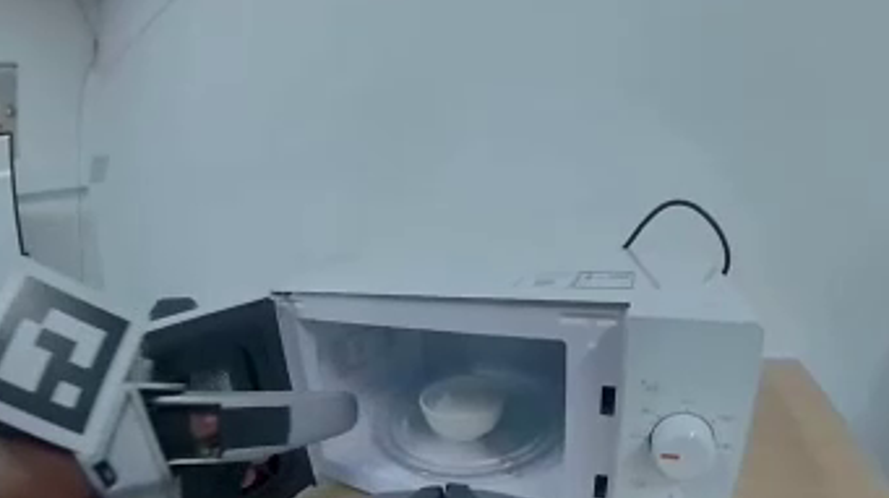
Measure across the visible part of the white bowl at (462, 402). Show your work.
Real span ≈ 8.8 cm
Opposite edges: (425, 418), (504, 399)
Span in pixels = sqrt((504 - 425)^2 + (418 - 399)^2) = 81 px
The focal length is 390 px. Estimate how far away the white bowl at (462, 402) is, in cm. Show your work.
Depth = focal length * real span / span in pixels = 390 * 8.8 / 81 = 42.4 cm
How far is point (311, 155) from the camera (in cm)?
101.4
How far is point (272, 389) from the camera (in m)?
0.37
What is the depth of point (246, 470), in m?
0.34
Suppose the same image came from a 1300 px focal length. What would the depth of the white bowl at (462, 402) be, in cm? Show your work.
Depth = focal length * real span / span in pixels = 1300 * 8.8 / 81 = 141.2 cm
